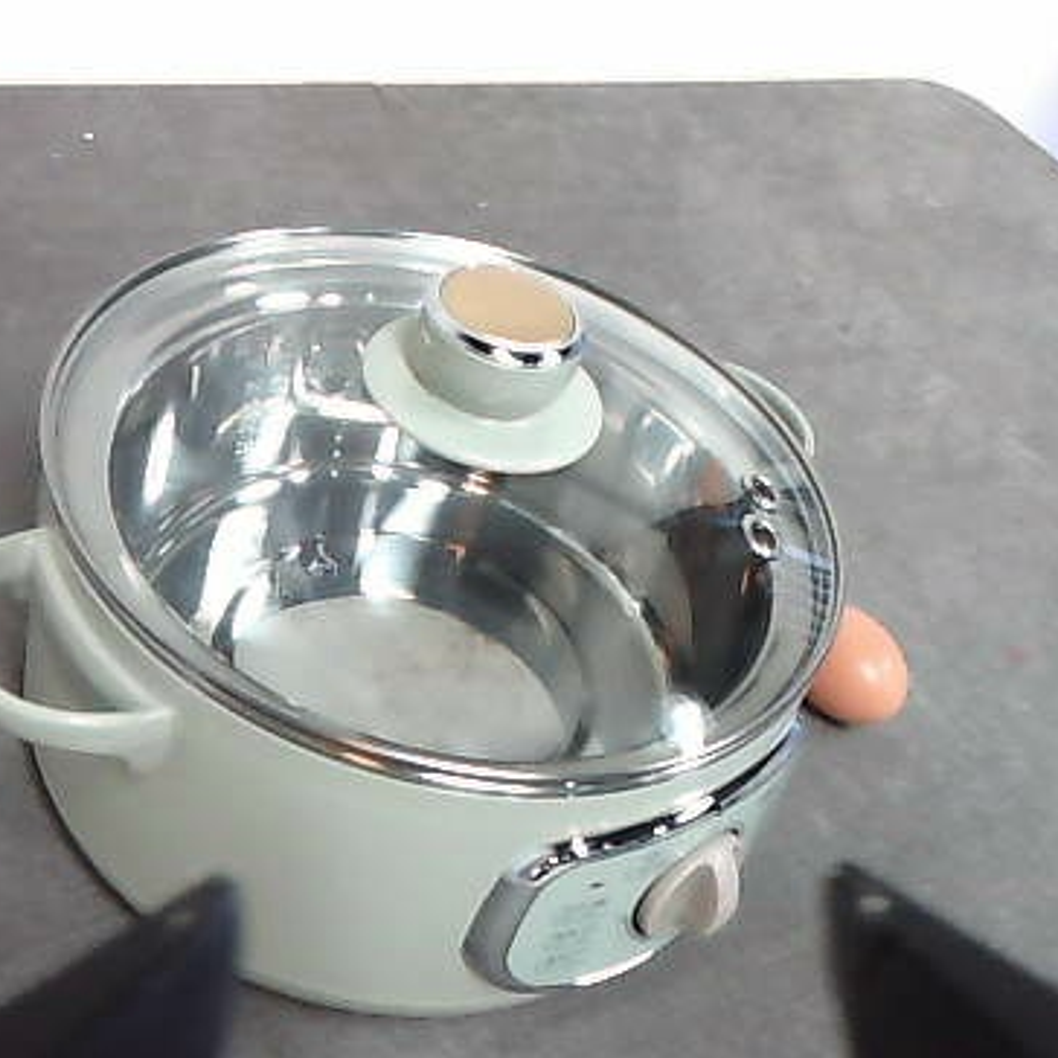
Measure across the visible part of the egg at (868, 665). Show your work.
Real size ≈ 4.4 cm
Edges: (844, 721), (886, 628)
Apparent size = √((886 − 844)² + (721 − 628)²) = 102 px
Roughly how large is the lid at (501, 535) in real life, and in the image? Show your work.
Real size ≈ 23.2 cm
Edges: (58, 363), (819, 659)
Apparent size = √((819 − 58)² + (659 − 363)²) = 817 px
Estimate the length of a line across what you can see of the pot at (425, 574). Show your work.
Real size ≈ 21.9 cm
Edges: (41, 440), (764, 806)
Apparent size = √((764 − 41)² + (806 − 440)²) = 810 px
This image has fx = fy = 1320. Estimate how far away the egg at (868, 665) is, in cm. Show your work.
Depth = focal length × real size / apparent size = 1320 × 4.4 / 102 = 56.9 cm
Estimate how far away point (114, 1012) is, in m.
0.100
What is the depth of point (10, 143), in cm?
67.9
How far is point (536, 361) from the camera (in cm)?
34.3
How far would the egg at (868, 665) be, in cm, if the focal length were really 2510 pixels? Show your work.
Depth = focal length × real size / apparent size = 2510 × 4.4 / 102 = 108.3 cm
